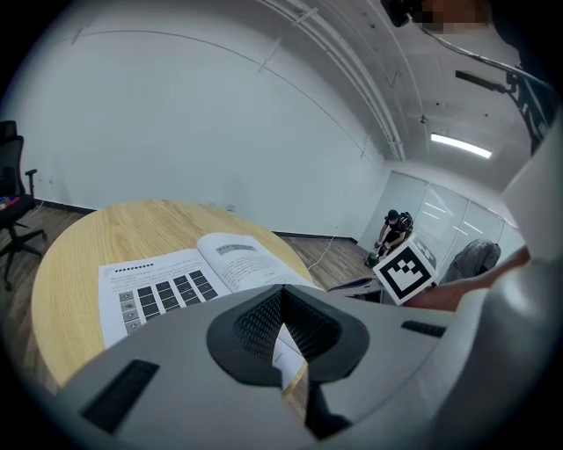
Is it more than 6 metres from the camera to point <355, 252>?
no

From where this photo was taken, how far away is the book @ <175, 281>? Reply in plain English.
From the viewpoint of this photo, the book @ <175, 281> is 15.4 centimetres away.

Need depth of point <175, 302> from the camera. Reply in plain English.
The z-distance from the camera to point <175, 302> is 12.8 centimetres.

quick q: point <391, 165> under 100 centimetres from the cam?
no

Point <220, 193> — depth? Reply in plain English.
Relative to the camera, point <220, 193> sits at a depth of 151.2 centimetres.

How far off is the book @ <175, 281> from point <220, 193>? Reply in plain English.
The Euclidean distance from point <220, 193> to the book @ <175, 281> measures 155.3 centimetres.

